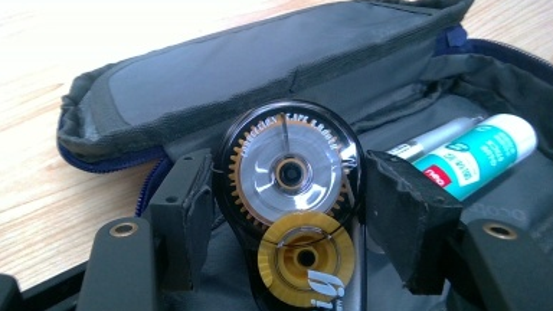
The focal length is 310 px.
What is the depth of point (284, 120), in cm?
9.7
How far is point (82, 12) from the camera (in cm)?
23.3
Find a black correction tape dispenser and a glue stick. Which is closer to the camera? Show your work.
Black correction tape dispenser: pixel (288, 183), depth: about 9.5 cm
Glue stick: pixel (462, 166), depth: about 13.3 cm
Depths: 9.5 < 13.3
Closer to the camera: black correction tape dispenser
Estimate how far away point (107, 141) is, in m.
0.120
